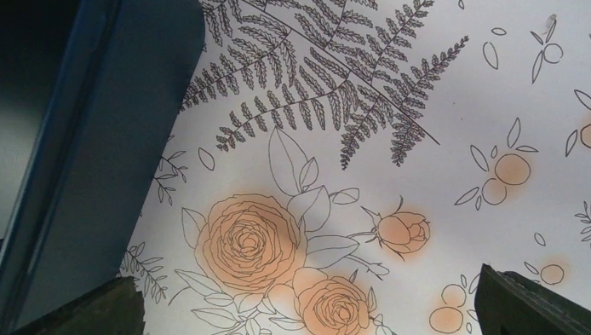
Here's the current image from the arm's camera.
[request] What is the distance between the camera and the spot at column 252, row 21?
[reply] 12.8 cm or so.
[request] how far is the spot at column 204, row 21 from the spot at column 175, row 89 in real life
[reply] roughly 2.7 cm
[request] whether the spot at column 92, row 247 is farther from the viewer than the spot at column 363, row 294
Answer yes or no.
[reply] No.
[request] How far is the spot at column 252, row 21 away from the spot at column 445, row 214?
[reply] Estimated: 9.8 cm.
[request] Find out if the spot at column 175, row 89 is farther than 5 cm from the camera
Answer yes or no.
[reply] Yes.
[request] how far apart the spot at column 92, row 247 and the spot at column 482, row 6
[reply] Estimated: 14.8 cm.
[request] is the camera less than 8.6 cm away from the spot at column 204, row 21
Answer yes or no.
[reply] No.
